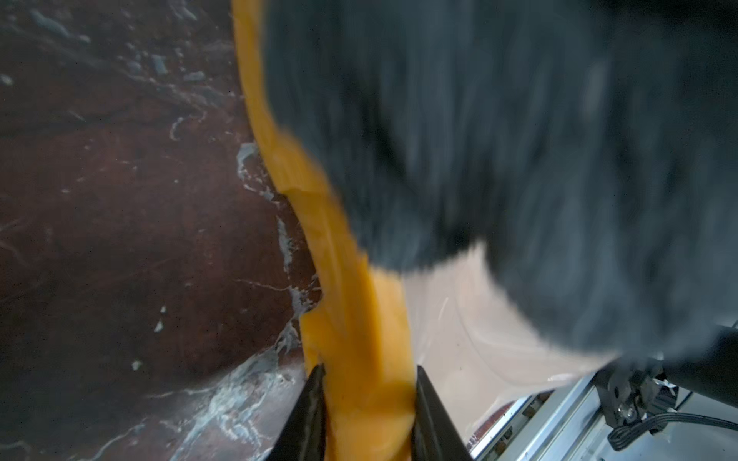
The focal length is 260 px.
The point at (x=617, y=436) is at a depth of 235 mm.
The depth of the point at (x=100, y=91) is 96 mm.
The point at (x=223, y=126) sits 113 mm from the camera.
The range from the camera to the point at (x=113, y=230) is 99 mm.
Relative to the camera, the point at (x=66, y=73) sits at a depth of 93 mm.
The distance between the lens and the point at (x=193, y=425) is 111 mm.
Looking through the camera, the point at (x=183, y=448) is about 110 mm away.
